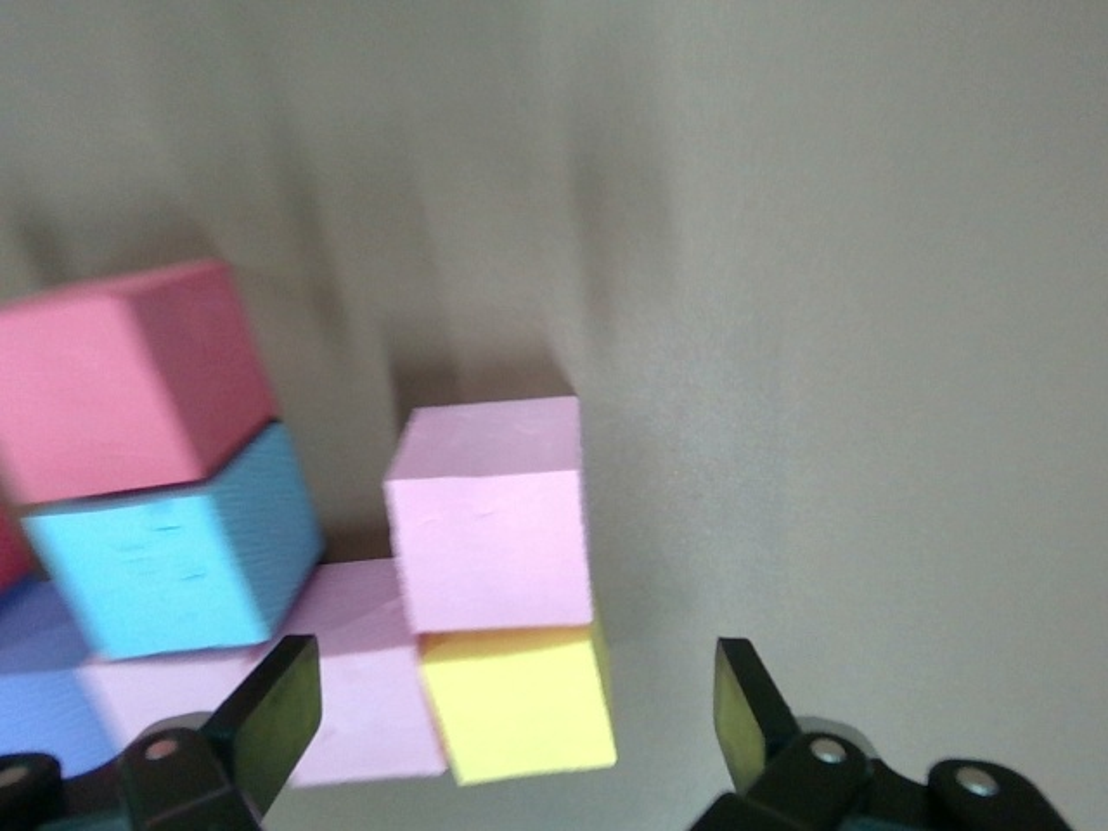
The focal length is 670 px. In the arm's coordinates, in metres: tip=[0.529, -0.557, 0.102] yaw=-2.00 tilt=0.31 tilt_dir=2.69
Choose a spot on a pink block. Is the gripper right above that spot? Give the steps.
Pink block: pixel (487, 513)
Where the gripper would land: (526, 570)
Error right in the image ≈ -0.010 m
Error up in the image ≈ 0.020 m
Image right, in the arm's axes = (cos(yaw), sin(yaw)) = (cos(-2.00), sin(-2.00)) = (-0.416, -0.909)
Image up, in the arm's axes = (-sin(yaw), cos(yaw)) = (0.909, -0.416)
Move = error right × image right + error up × image up = -0.010 × (-0.416, -0.909) + 0.020 × (0.909, -0.416) = (0.022, 0.001) m
New position = tip + move = (0.529, -0.557) + (0.022, 0.001) = (0.551, -0.556) m
Distance to move = √(0.022² + 0.001²) = 0.022 m
Lined up (within 0.02 m)? 0.022 ≥ 0.02, so no
